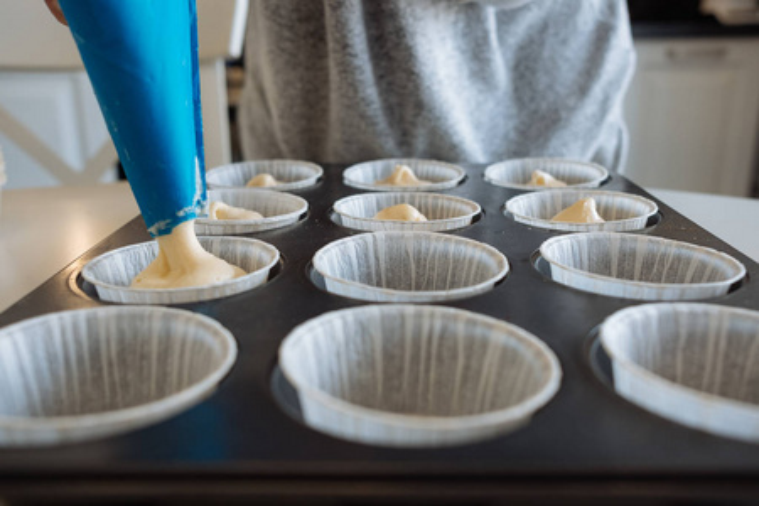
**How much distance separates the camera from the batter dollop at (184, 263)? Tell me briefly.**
36.0 cm, roughly.

